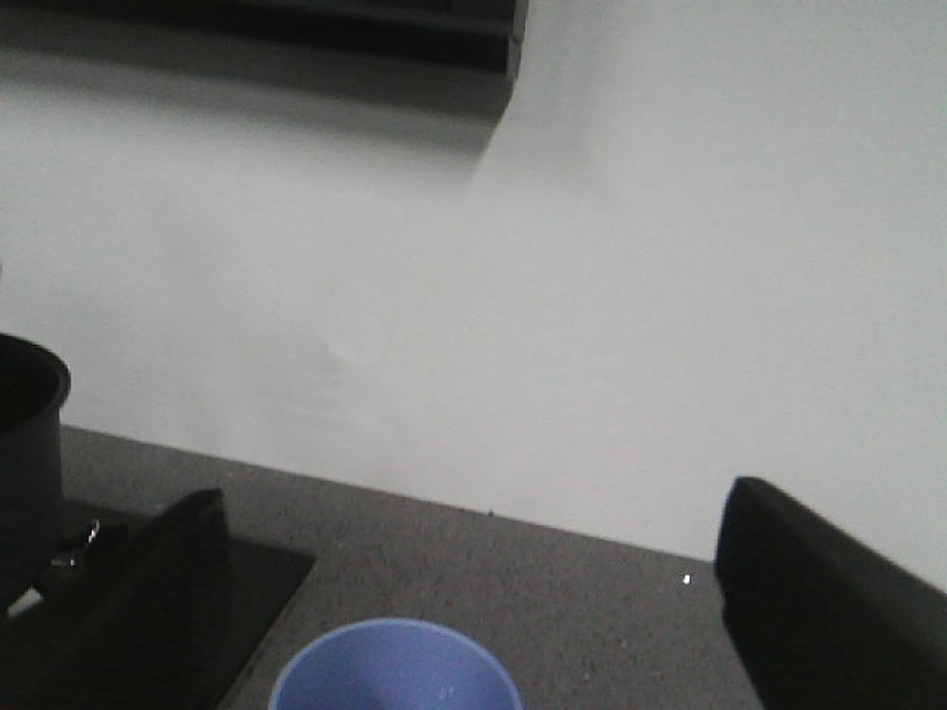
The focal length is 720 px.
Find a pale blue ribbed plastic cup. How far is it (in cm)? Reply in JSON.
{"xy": [376, 664], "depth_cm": 27.6}
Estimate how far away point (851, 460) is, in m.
0.533
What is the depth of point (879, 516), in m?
0.541
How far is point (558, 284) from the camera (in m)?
0.518
